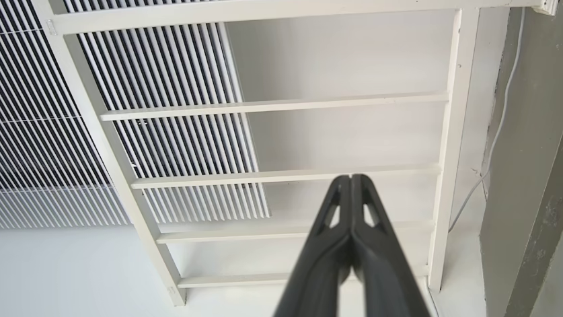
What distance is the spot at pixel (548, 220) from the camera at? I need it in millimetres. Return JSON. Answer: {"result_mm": 643}
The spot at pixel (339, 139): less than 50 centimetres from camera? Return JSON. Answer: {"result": false}
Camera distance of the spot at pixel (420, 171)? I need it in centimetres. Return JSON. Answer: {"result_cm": 78.8}
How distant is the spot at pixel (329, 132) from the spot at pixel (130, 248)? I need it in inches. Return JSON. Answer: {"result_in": 32.8}
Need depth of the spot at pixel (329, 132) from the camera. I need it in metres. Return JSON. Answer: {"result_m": 1.055}
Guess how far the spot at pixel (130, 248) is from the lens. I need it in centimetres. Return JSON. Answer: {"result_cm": 128.5}
